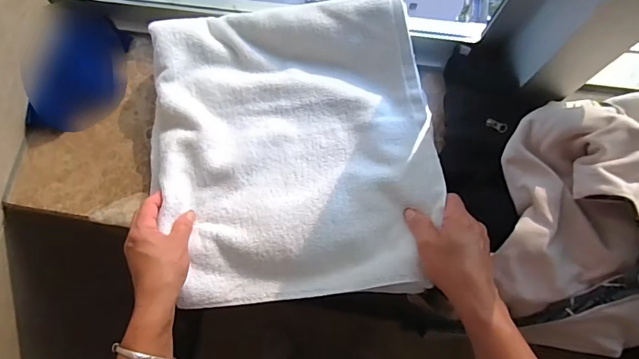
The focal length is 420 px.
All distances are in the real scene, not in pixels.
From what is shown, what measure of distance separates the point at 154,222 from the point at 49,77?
0.361 meters

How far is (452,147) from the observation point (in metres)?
0.593

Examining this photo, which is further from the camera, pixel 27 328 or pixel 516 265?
pixel 27 328

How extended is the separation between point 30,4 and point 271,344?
131.6cm

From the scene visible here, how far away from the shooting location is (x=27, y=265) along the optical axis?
708 millimetres

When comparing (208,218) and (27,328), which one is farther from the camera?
(27,328)

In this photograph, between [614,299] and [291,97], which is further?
[291,97]

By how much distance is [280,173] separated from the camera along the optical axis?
0.555m

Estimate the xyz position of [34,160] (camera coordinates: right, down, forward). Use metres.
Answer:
(-0.458, -0.031, 0.636)

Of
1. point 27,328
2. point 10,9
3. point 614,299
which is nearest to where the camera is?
point 614,299

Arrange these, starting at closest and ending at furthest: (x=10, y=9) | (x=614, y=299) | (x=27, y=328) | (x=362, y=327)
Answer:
1. (x=614, y=299)
2. (x=10, y=9)
3. (x=27, y=328)
4. (x=362, y=327)

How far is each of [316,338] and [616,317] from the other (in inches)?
43.96

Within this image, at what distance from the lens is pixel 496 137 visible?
1.857ft

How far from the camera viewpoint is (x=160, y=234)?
48.9 centimetres

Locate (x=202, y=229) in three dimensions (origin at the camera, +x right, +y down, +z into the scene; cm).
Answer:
(-15.2, 6.4, 53.2)

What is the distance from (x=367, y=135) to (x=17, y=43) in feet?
1.796

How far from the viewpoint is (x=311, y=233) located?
0.516m

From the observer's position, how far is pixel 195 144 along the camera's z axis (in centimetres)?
55.4

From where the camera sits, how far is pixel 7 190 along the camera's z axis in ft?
2.065

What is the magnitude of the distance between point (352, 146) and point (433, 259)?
18.7cm

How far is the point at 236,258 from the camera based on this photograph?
0.525m

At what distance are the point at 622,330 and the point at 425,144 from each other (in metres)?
0.297

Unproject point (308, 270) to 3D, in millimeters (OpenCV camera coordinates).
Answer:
(-15, 110, 513)
